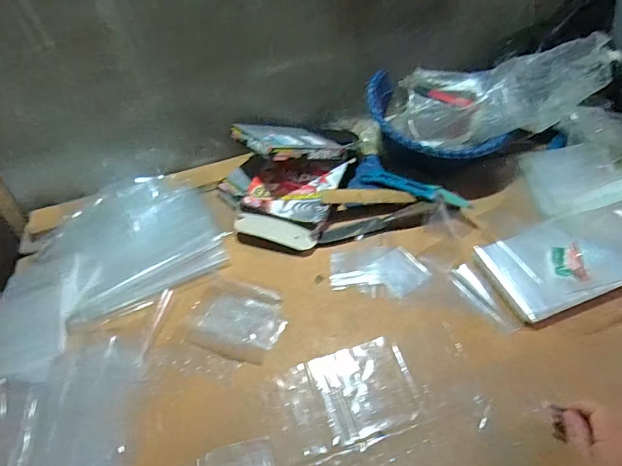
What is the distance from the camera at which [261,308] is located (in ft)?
1.968

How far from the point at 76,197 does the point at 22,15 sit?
33.1 centimetres

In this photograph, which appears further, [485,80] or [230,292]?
[485,80]

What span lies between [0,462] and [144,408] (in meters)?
0.166

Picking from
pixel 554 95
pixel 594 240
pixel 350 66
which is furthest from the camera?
pixel 350 66

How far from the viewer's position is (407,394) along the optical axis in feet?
1.661

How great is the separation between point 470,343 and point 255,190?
387mm

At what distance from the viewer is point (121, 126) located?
2.338 ft

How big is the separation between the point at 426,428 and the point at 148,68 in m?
0.625

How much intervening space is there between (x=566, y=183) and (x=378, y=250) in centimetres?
31.8

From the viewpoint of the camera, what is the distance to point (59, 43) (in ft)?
1.911

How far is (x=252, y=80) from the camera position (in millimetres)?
686

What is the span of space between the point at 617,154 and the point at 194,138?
0.691 meters

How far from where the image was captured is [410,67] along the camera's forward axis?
760mm

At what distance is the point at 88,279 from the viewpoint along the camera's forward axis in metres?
0.638

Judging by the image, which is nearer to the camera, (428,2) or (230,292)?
(230,292)

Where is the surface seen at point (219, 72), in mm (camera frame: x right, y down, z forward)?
(-143, -252, 668)

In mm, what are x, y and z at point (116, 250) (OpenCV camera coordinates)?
(-304, 28, 669)

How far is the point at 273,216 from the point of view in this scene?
673mm

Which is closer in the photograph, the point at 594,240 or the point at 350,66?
the point at 594,240

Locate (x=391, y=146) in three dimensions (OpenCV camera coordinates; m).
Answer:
(0.149, -0.158, 0.784)

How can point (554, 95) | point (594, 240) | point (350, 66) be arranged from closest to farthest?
point (594, 240) < point (554, 95) < point (350, 66)

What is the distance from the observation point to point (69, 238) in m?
0.702
